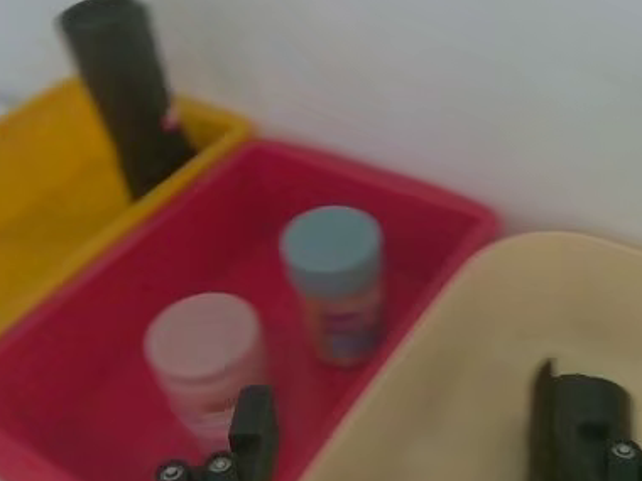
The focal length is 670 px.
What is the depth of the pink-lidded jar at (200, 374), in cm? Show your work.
Actual size ≈ 4.8 cm
Opposite edges: (165, 392), (263, 343)
Apparent size = √((263 - 165)² + (392 - 343)²) = 110 px
Distance from the camera = focal length × actual size / apparent size = 670 × 4.8 / 110 = 29.2 cm
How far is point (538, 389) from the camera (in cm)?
32.7
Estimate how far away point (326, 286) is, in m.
0.327
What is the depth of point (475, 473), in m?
0.330
